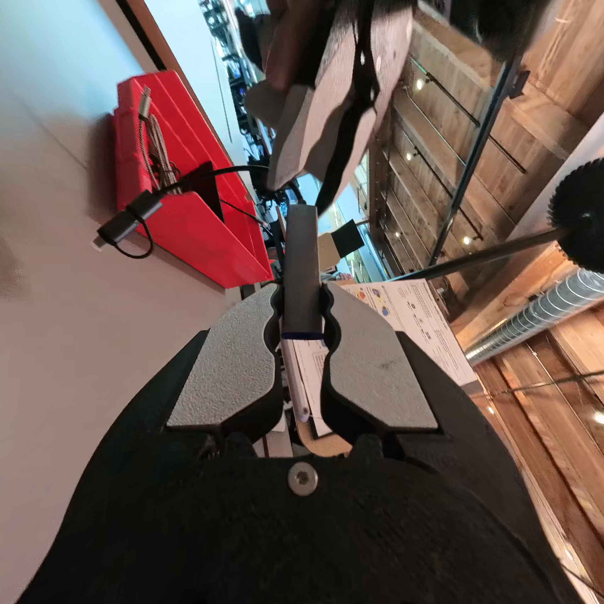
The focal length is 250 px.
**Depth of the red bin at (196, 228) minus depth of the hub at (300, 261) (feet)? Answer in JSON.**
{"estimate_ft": 0.6}

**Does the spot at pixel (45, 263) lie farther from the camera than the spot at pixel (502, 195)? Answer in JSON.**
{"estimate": false}

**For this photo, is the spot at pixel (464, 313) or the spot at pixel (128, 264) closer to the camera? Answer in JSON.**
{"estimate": "spot at pixel (128, 264)"}

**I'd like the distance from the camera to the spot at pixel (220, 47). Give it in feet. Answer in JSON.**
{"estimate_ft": 14.7}

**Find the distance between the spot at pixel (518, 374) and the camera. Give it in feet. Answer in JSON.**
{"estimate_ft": 12.0}

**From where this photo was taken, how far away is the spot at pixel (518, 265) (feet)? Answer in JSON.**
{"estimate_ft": 8.6}

